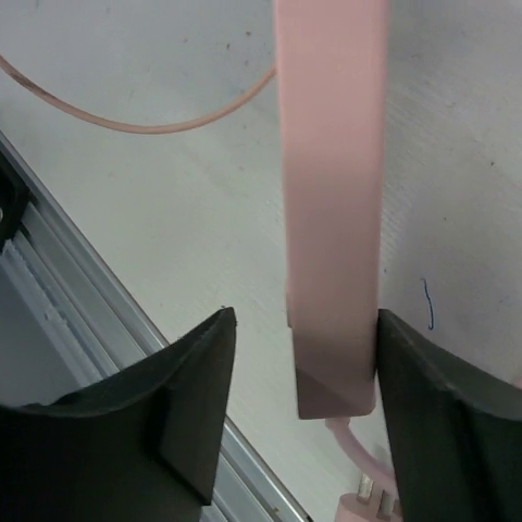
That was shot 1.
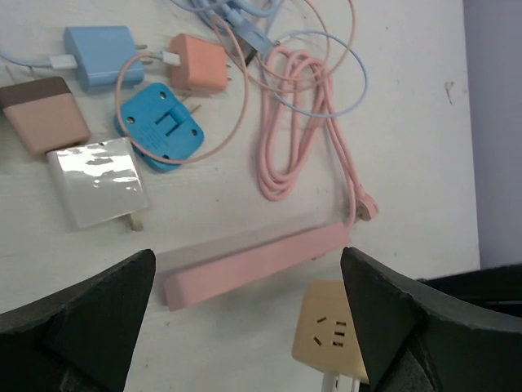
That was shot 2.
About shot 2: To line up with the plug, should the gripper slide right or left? left
